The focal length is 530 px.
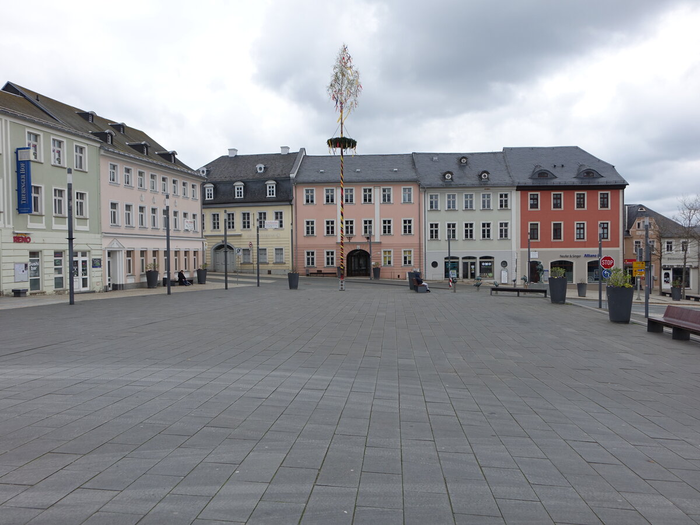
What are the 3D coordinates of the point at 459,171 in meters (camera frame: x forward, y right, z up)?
(54.59, 11.33, 9.46)

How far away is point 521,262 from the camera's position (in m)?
52.8

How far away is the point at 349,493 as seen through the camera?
11.9 feet

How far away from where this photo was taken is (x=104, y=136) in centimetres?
3394

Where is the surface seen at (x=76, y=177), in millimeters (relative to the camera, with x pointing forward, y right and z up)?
(30578, -15857, 4925)

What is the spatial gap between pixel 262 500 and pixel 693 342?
1170cm

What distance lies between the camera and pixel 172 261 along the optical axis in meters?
41.5

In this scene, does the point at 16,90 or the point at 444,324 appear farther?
the point at 16,90

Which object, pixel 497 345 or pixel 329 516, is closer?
pixel 329 516

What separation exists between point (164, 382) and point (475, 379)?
4287 mm

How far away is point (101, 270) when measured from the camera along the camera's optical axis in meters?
32.5

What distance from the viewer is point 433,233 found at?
5356 centimetres

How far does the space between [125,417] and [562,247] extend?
5287cm

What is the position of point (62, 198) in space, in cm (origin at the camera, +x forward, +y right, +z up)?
(2938, -1601, 356)

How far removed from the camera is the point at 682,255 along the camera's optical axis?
218 feet

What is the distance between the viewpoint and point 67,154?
29.6m

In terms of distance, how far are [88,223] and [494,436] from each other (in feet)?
105

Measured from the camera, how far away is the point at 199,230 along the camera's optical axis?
45.8m

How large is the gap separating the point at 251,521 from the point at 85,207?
107 ft

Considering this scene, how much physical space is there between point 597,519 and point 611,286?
43.5 ft

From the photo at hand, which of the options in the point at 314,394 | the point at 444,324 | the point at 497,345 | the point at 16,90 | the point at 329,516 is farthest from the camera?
the point at 16,90

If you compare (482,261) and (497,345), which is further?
(482,261)

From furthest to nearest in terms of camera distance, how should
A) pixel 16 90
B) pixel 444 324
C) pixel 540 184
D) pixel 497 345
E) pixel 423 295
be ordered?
1. pixel 540 184
2. pixel 16 90
3. pixel 423 295
4. pixel 444 324
5. pixel 497 345
